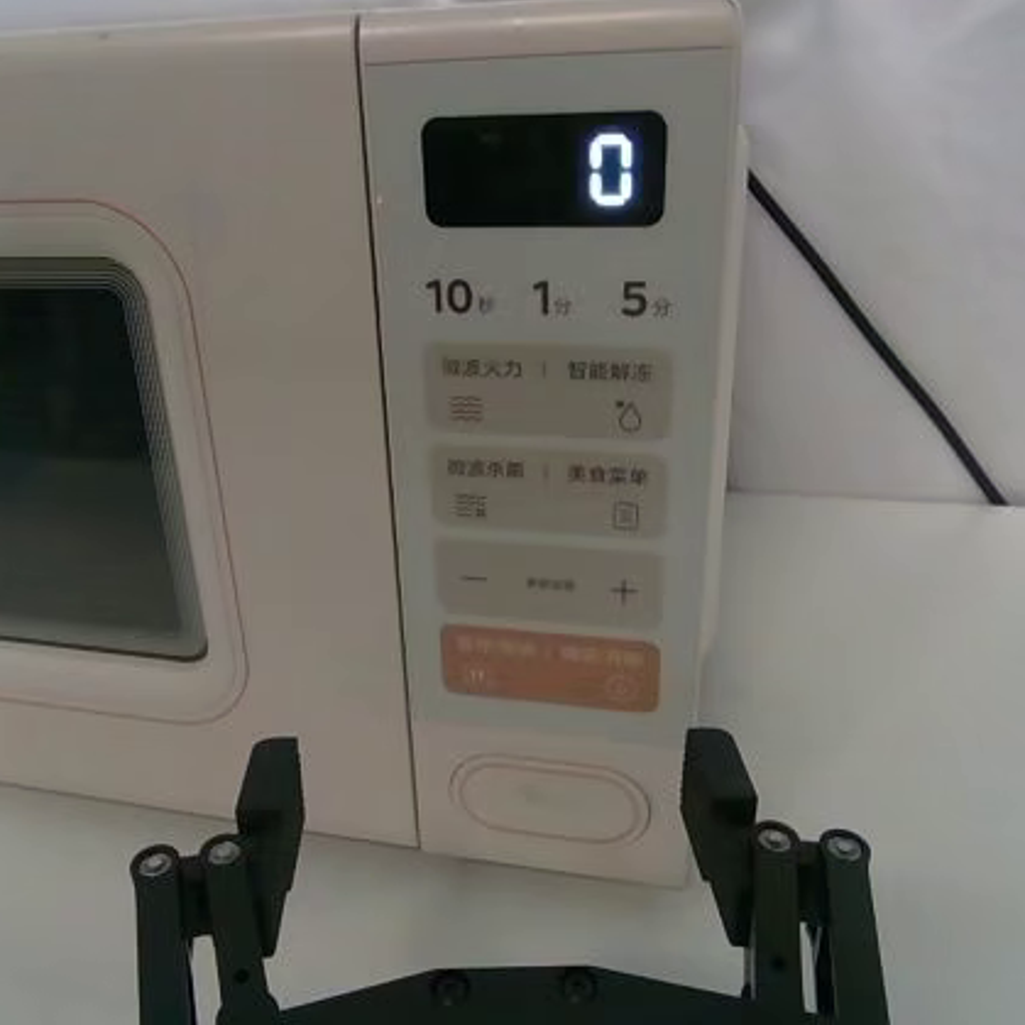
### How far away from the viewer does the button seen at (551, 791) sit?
27.7 centimetres

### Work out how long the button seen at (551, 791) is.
5.7 centimetres

